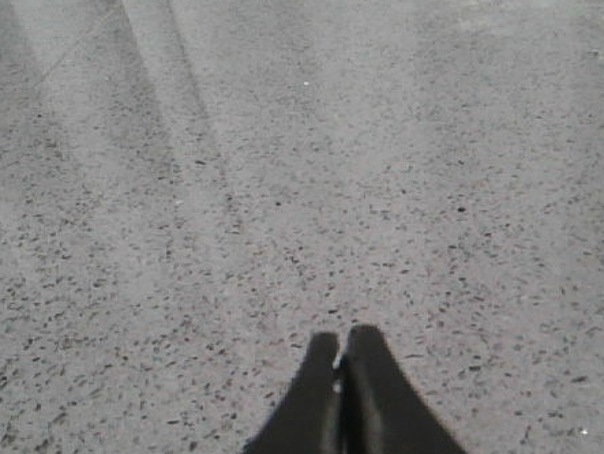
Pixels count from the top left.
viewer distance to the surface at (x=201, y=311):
22.9 cm.
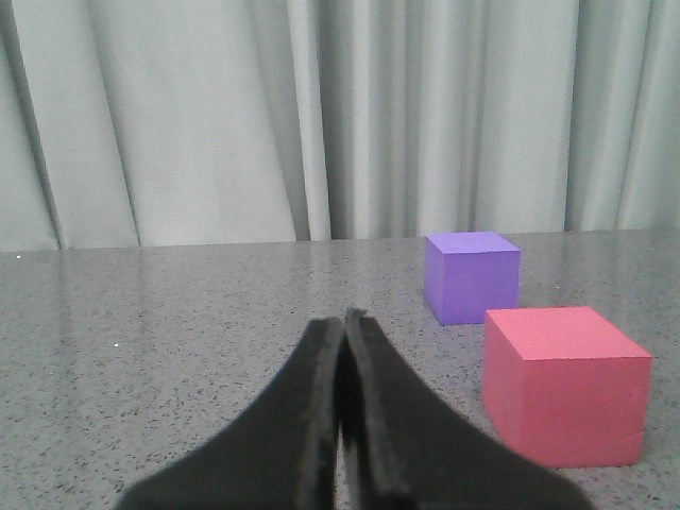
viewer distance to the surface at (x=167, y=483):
5.9 cm.
